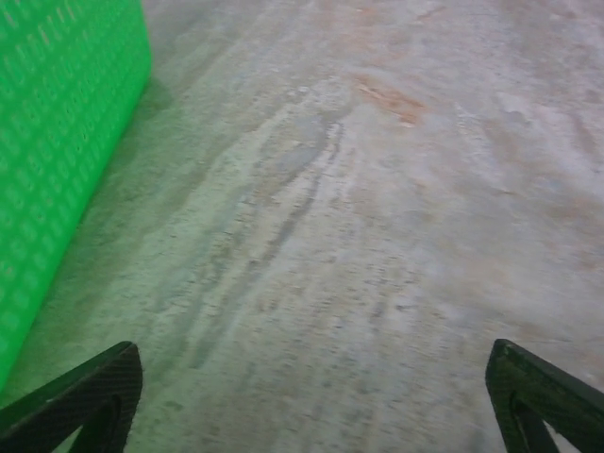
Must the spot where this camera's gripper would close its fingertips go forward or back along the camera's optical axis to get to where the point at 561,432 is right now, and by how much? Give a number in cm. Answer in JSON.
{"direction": "back", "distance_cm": 2.7}

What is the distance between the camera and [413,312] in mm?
123

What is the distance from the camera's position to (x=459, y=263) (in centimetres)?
13.3

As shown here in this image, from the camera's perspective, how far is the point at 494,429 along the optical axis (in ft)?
0.33

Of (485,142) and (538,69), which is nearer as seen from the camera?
(485,142)

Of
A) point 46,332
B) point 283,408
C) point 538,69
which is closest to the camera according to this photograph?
point 283,408

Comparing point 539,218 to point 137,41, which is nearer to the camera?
point 539,218

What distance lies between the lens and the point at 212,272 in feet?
0.46

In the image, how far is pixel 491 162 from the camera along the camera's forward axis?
0.16 meters

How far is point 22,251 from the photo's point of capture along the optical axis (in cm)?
12.3

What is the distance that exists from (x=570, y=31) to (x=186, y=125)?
9.39 inches

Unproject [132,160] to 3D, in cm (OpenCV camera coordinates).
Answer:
(-8.9, -3.4, 18.9)

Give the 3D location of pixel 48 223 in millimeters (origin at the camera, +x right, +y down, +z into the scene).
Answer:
(-97, -1, 138)

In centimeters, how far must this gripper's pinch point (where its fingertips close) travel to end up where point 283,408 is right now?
2.5

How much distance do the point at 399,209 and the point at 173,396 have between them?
10.7 cm

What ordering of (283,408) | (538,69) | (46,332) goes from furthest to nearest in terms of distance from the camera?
(538,69) > (46,332) > (283,408)

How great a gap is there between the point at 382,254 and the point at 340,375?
0.155 ft

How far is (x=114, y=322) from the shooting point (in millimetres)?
132

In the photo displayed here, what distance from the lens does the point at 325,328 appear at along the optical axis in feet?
0.40

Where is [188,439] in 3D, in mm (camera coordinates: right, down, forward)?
(-34, 62, 106)

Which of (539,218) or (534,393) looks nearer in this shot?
(534,393)

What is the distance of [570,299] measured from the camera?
4.74 inches

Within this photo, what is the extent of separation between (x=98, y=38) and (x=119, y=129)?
45 millimetres

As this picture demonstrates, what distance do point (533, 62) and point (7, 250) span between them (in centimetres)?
26.2

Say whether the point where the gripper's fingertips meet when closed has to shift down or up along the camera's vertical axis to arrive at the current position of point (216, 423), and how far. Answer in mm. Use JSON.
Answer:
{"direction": "down", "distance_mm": 23}

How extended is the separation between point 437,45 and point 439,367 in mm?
200

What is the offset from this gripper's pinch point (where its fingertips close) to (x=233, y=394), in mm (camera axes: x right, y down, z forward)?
(-24, 17, 18)
